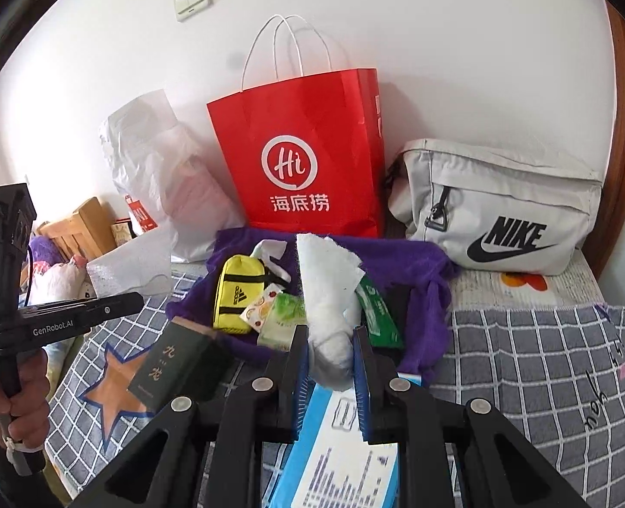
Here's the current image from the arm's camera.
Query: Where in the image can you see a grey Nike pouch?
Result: (498, 205)
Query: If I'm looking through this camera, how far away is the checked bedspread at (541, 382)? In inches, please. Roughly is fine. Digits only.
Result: 7
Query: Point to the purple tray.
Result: Purple tray not found.
